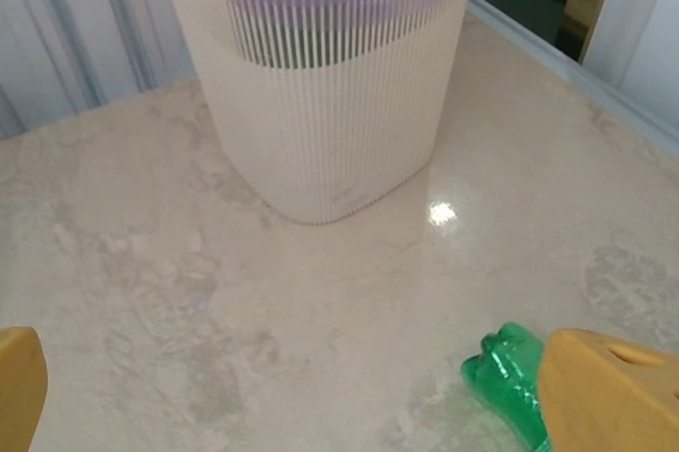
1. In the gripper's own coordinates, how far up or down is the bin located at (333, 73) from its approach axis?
Down 5.3 cm.
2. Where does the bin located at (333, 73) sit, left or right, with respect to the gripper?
Right.
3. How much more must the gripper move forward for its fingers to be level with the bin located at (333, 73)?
About 30.8 cm.
